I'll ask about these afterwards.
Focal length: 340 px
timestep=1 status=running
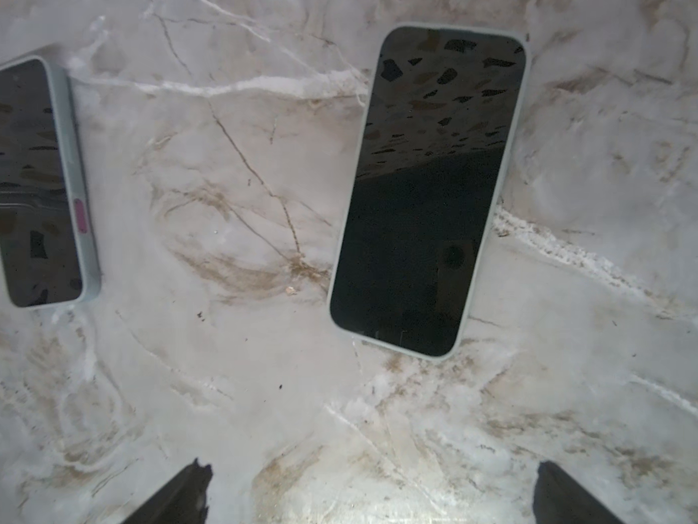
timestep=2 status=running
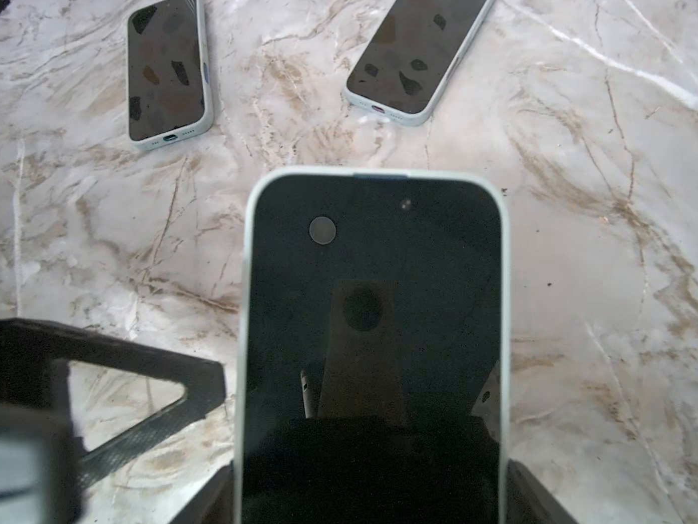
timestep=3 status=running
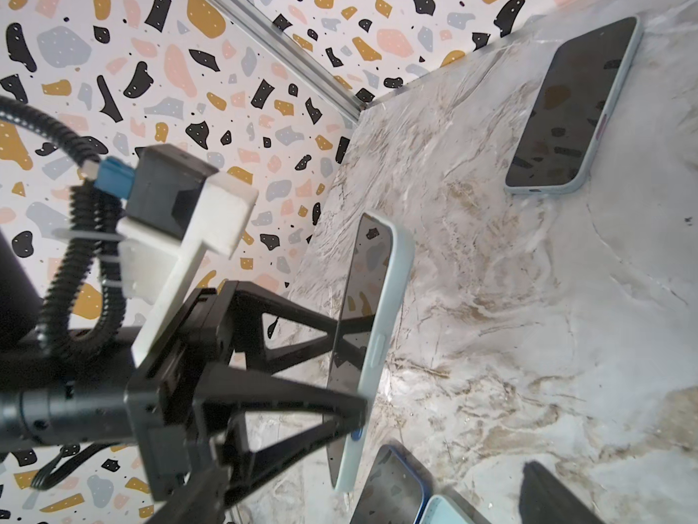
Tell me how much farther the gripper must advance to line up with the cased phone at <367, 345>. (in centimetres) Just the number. 7.6
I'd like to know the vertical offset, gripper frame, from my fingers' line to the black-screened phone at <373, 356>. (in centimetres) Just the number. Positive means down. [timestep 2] -3.1
